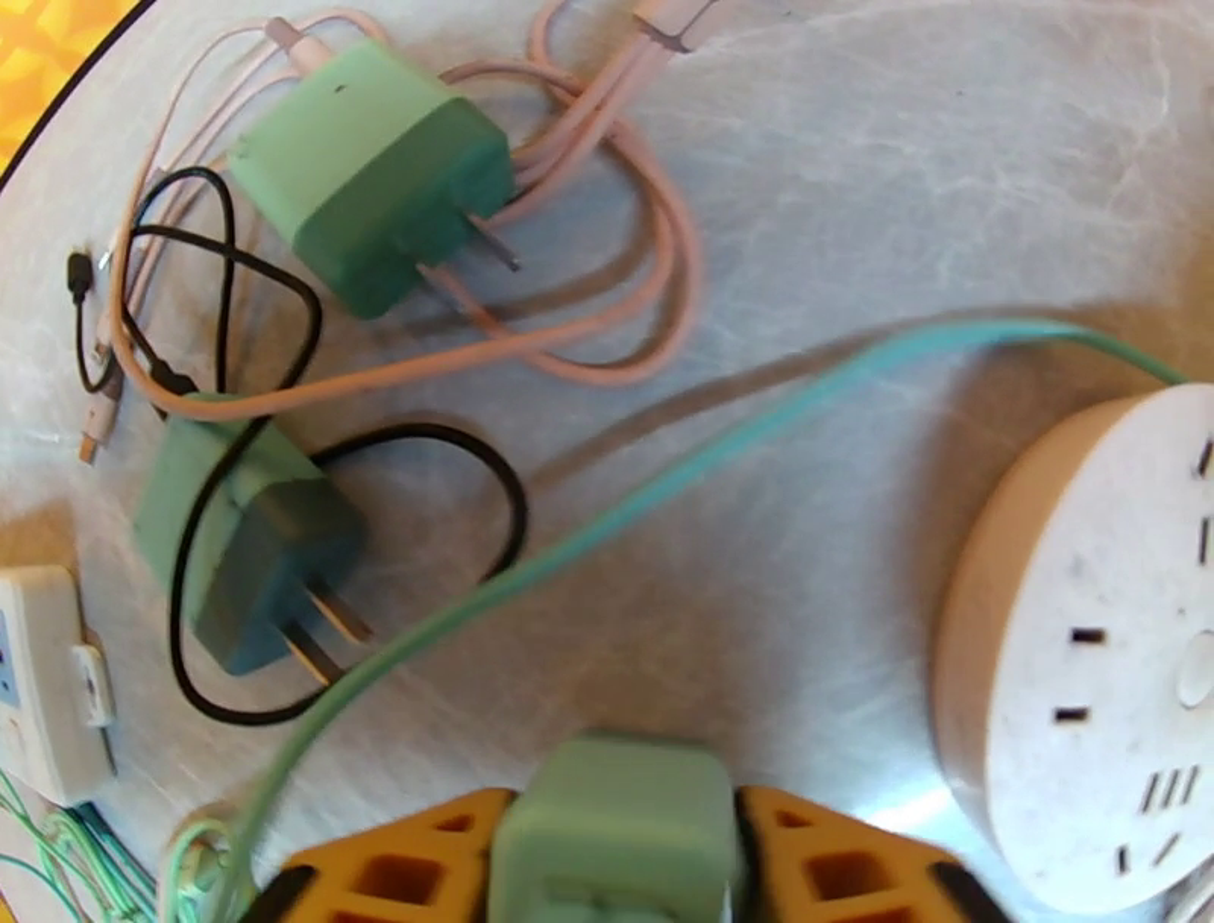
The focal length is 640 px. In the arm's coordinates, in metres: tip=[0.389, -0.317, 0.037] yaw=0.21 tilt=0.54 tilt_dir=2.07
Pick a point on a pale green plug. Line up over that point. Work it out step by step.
Pale green plug: pixel (613, 835)
Going straight down, the gripper lands at: (647, 745)
Offset right in the picture ≈ 0.004 m
Offset up in the picture ≈ 0.014 m (measured in the arm's xy plane; from this camera angle, the point appears below the landing spot)
Picture right, in the arm's axes = (cos(yaw), sin(yaw)) = (cos(0.21), sin(0.21)) = (0.978, 0.208)
Picture up, in the arm's axes = (-sin(yaw), cos(yaw)) = (-0.208, 0.978)
Move = offset right * picture right + offset up * picture up = 0.004 * (0.978, 0.208) + 0.014 * (-0.208, 0.978) = (0.001, 0.015) m
Target = tip + move = (0.389, -0.317) + (0.001, 0.015) = (0.390, -0.302) m
Distance to move = sqrt(0.001^2 + 0.015^2) = 0.015 m
Lined up before moving (within 0.02 m)? 0.015 < 0.02, so yes
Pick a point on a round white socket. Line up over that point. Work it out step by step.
Round white socket: pixel (1093, 655)
Going straight down, the gripper lands at: (647, 745)
Offset right in the picture ≈ 0.073 m
Offset up in the picture ≈ 0.021 m
Picture right, in the arm's axes = (cos(yaw), sin(yaw)) = (cos(0.21), sin(0.21)) = (0.978, 0.208)
Picture up, in the arm's axes = (-sin(yaw), cos(yaw)) = (-0.208, 0.978)
Move = offset right * picture right + offset up * picture up = 0.073 * (0.978, 0.208) + 0.021 * (-0.208, 0.978) = (0.067, 0.036) m
Target = tip + move = (0.389, -0.317) + (0.067, 0.036) = (0.456, -0.281) m
Distance to move = sqrt(0.067^2 + 0.036^2) = 0.076 m
Lined up before moving (within 0.02 m)? 0.076 >= 0.02, so no
